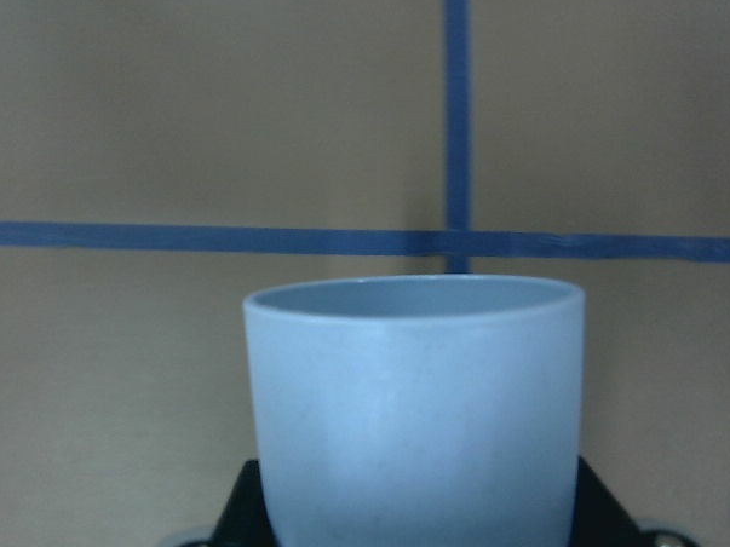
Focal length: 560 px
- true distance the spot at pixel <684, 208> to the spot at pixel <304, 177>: 14.9 cm.
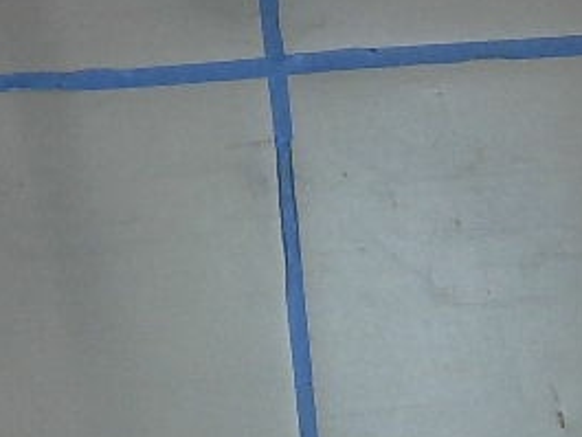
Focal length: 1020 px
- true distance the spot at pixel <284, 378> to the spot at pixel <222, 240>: 7.9 cm.
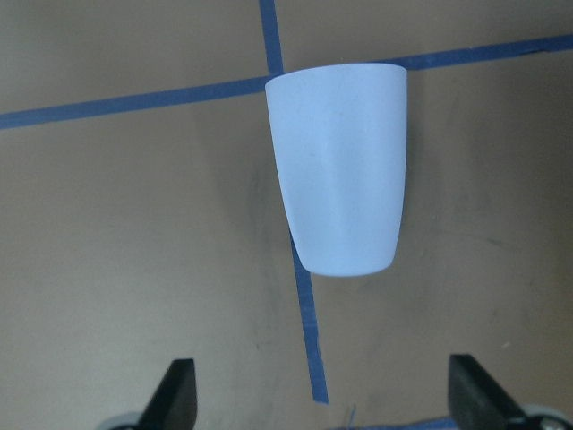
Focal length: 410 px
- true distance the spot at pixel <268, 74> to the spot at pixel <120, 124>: 10.3 cm.
